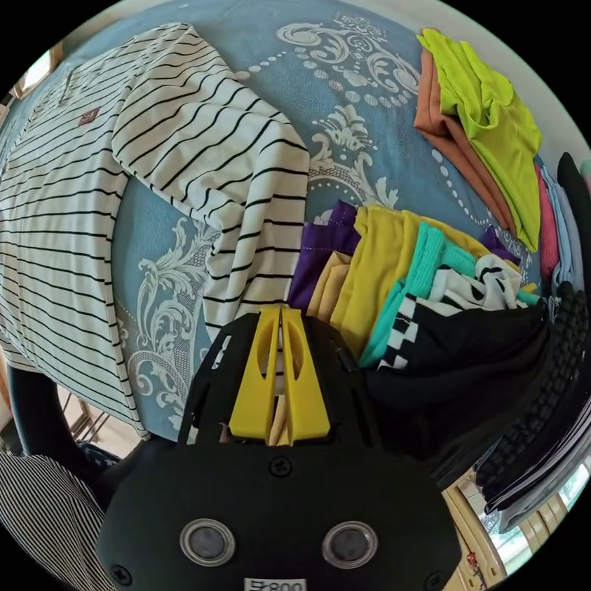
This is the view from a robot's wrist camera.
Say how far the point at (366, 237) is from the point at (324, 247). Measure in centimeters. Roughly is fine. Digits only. 5
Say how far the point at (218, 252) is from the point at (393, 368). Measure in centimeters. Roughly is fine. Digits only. 19
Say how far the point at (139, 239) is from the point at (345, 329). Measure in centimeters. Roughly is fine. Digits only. 27
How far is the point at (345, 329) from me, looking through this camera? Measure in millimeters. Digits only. 176
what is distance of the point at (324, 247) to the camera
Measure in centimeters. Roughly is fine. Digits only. 21
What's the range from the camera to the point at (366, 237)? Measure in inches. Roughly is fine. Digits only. 7
